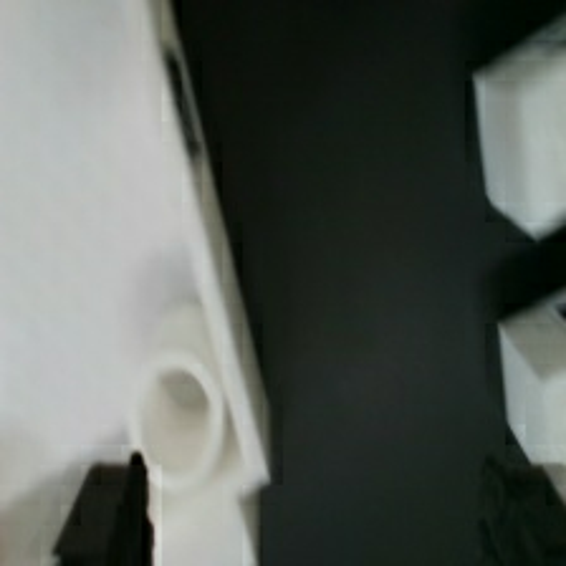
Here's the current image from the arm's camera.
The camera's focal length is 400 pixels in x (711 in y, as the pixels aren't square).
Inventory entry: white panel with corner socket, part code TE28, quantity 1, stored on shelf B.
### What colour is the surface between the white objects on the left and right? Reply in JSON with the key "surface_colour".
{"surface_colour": "black"}

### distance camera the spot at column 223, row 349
13.5 cm

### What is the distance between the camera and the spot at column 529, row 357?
15.7 cm

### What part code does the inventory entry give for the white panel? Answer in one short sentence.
The part code for the white panel is TE28.

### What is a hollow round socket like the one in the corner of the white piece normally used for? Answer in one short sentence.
It is normally used to hold a peg, rod or leg that fits into it.

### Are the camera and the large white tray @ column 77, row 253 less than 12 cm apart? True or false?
false

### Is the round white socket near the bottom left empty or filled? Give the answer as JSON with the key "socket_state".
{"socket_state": "empty"}

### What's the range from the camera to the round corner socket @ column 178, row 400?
15.3 cm

